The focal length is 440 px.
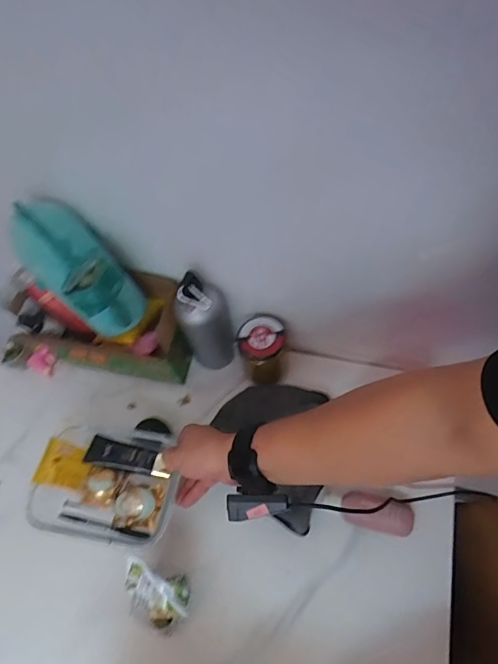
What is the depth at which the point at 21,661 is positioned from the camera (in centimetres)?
58.1

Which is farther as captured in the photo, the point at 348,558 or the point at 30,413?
the point at 30,413

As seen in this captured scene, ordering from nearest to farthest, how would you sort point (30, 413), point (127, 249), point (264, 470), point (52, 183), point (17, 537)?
1. point (264, 470)
2. point (17, 537)
3. point (30, 413)
4. point (52, 183)
5. point (127, 249)

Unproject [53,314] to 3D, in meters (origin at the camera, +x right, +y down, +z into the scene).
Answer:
(-0.299, -0.026, 0.681)

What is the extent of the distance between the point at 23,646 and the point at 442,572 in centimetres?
57.9

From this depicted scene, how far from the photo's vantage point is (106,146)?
90.0cm

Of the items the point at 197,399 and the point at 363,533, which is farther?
the point at 197,399

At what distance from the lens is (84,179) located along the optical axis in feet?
3.24

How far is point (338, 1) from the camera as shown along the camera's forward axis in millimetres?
364

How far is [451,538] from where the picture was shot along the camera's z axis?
584mm

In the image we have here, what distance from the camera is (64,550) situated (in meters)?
0.67

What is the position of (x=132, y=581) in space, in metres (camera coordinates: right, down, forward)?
(-0.151, 0.321, 0.559)

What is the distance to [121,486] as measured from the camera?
0.59 meters

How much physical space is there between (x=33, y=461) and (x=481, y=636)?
0.69 meters

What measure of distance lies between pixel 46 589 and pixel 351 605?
0.44m

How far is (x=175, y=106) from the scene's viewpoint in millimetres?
748

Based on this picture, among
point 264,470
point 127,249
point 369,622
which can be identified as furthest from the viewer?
point 127,249

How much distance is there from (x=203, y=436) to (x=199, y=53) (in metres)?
0.52

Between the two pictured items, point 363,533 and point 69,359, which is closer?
point 363,533

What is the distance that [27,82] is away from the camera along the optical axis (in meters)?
0.83

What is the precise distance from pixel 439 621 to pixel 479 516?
0.14 metres

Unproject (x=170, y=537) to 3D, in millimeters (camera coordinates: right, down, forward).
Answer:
(-117, 308, 648)

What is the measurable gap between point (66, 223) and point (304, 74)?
33.9 centimetres
